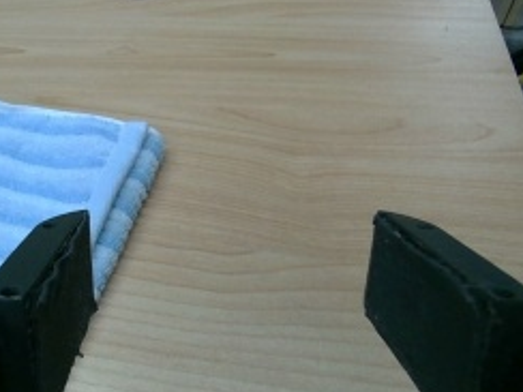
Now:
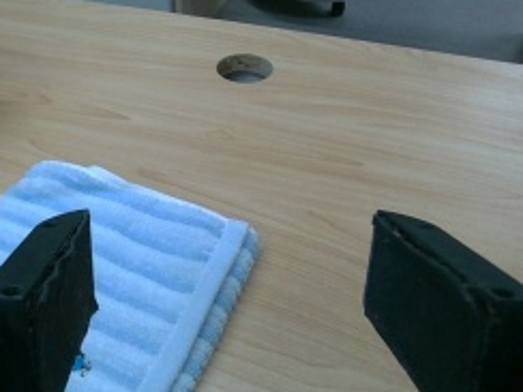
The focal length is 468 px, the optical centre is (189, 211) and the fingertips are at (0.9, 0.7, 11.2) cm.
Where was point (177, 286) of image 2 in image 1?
[74, 198]
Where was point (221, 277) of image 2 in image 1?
[119, 179]
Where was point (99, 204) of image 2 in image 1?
out of view
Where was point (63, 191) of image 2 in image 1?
out of view
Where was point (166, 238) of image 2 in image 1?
[59, 154]
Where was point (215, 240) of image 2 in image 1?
[111, 144]
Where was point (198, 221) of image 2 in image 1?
[91, 129]
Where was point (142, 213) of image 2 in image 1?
[33, 132]
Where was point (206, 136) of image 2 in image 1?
[108, 54]
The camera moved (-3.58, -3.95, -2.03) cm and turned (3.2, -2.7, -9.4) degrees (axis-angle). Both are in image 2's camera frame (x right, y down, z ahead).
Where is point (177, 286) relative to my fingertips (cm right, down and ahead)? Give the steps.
In image 1: (74, 198)
Lens distortion: small
Corrected for the turn = (74, 198) rotated by (-3.2, 2.7, 9.4) degrees = (99, 207)
Parallax in y = 207 - 286 = -79 px
Pixels from centre = 207 - 211 = -4 px
Depth = (focal length · move down - pixels from centre · move ahead) / parallax = (468 · (-3.95) - (-4) · (-2.03)) / (-79) = (-1848.6 - 8.12) / (-79) = -1856.72 / (-79) = 23.5 cm
Right of the camera = (x - centre x) · depth / focal length = (177 - 189) · 23.5 / 468 = -0.6 cm
Down from the camera = (y - centre y) · depth / focal length = (286 - 211) · 23.5 / 468 = 3.8 cm
From the fingertips = (right, down, depth) - fingertips = (-0.6, 3.8, 23.5) - (0.9, 0.7, 11.2) = (-1.5, 3.1, 12.3) cm
Between the fingers? no
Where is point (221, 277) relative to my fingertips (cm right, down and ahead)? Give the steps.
In image 1: (119, 179)
Lens distortion: small
Corrected for the turn = (119, 179) rotated by (-3.2, 2.7, 9.4) degrees = (145, 196)
Parallax in y = 196 - 277 = -81 px
Pixels from centre = 196 - 211 = -15 px
Depth = (focal length · move down - pixels from centre · move ahead) / parallax = (468 · (-3.95) - (-15) · (-2.03)) / (-81) = (-1848.6 - 30.45) / (-81) = -1879.05 / (-81) = 23.2 cm
Right of the camera = (x - centre x) · depth / focal length = (221 - 189) · 23.2 / 468 = 1.6 cm
Down from the camera = (y - centre y) · depth / focal length = (277 - 211) · 23.2 / 468 = 3.3 cm
From the fingertips = (right, down, depth) - fingertips = (1.6, 3.3, 23.2) - (0.9, 0.7, 11.2) = (0.7, 2.6, 12.0) cm
Between the fingers? no
